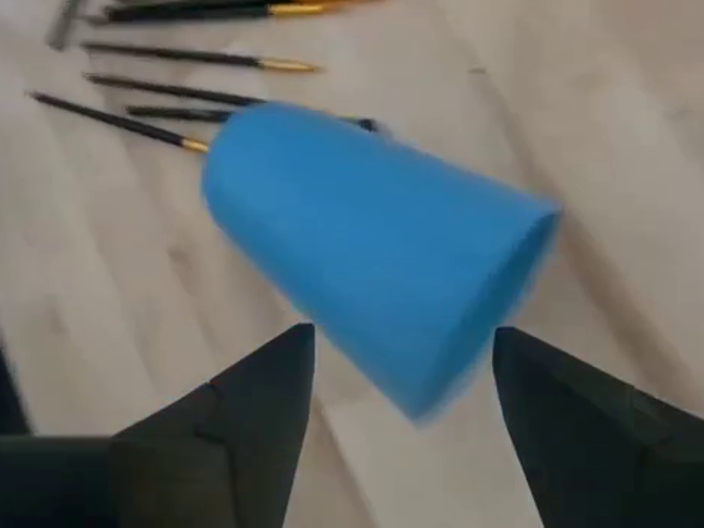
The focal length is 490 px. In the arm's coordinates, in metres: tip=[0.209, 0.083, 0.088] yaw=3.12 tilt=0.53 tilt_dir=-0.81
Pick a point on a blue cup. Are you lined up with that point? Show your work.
Blue cup: pixel (372, 267)
Going straight down, the gripper lands at: (433, 336)
Offset right in the picture ≈ -0.018 m
Offset up in the picture ≈ 0.018 m
Picture right, in the arm's axes = (cos(yaw), sin(yaw)) = (cos(3.12), sin(3.12)) = (-1.000, 0.022)
Picture up, in the arm's axes = (-sin(yaw), cos(yaw)) = (-0.022, -1.000)
Move = offset right * picture right + offset up * picture up = -0.018 * (-1.000, 0.022) + 0.018 * (-0.022, -1.000) = (0.018, -0.018) m
Goal = tip + move = (0.209, 0.083) + (0.018, -0.018) = (0.227, 0.065) m
Length of the move = sqrt(0.018^2 + (-0.018)^2) = 0.025 m
Lined up (within 0.02 m)? 0.025 >= 0.02, so no
